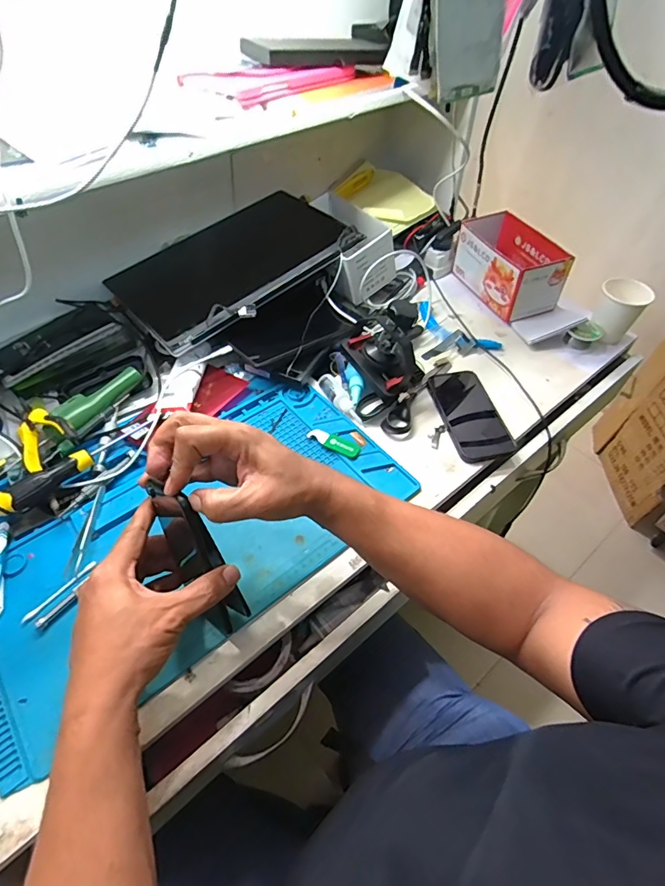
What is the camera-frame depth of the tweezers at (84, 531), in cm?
49.5
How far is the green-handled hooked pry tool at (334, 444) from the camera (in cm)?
57.4
